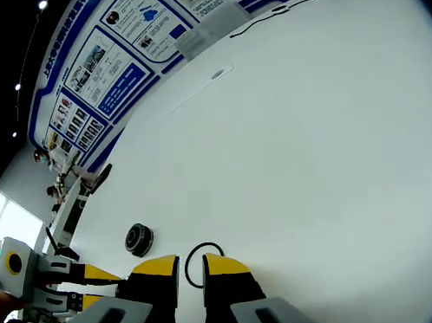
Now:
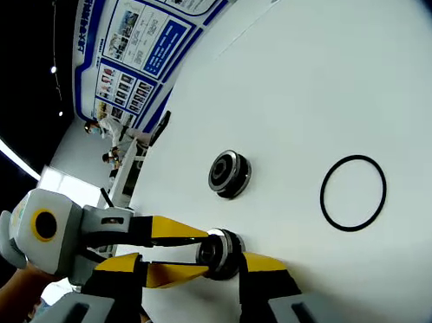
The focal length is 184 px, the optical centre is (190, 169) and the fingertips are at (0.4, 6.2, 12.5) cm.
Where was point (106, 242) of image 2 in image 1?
[53, 280]
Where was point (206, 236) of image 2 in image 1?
[119, 280]
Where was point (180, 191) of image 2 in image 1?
[109, 244]
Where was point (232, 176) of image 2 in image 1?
[138, 242]
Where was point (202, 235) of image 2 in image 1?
[117, 279]
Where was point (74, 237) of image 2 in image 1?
[32, 274]
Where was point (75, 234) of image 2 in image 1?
[33, 271]
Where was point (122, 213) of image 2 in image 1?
[65, 260]
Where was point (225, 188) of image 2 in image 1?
[134, 250]
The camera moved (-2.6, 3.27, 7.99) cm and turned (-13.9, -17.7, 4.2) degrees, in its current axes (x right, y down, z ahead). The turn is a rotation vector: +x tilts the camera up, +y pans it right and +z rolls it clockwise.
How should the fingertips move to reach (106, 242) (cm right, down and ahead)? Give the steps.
Match in image 1: (53, 280)
Lens distortion: too large to triangulate
Depth ~ 15.0 cm
Right of the camera ~ -8.0 cm
Down from the camera ~ 7.0 cm
From the fingertips = (right, down, depth) - fingertips = (-8.0, 7.0, 15.0) - (0.4, 6.2, 12.5) = (-8.4, 0.8, 2.5) cm
Between the fingers? no
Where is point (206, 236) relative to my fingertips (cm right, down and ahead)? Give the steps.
Match in image 1: (119, 280)
Lens distortion: too large to triangulate
Depth ~ 13.7 cm
Right of the camera ~ 1.2 cm
Down from the camera ~ 5.3 cm
From the fingertips = (right, down, depth) - fingertips = (1.2, 5.3, 13.7) - (0.4, 6.2, 12.5) = (0.8, -0.9, 1.2) cm
Between the fingers? maybe
